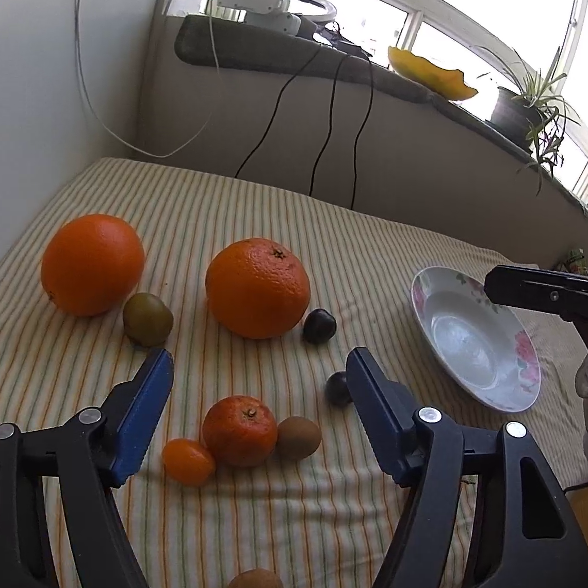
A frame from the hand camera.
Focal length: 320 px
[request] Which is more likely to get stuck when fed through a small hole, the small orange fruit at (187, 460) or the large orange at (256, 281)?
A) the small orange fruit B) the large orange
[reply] B) the large orange
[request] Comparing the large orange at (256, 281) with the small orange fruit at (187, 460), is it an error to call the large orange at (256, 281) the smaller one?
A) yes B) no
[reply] A) yes
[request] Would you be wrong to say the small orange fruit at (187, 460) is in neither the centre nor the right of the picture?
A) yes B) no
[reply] B) no
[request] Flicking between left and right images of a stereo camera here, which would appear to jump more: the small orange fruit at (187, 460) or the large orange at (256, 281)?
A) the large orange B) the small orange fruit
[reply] B) the small orange fruit
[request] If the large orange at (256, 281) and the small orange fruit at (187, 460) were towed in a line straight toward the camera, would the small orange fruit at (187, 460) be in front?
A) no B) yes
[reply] B) yes
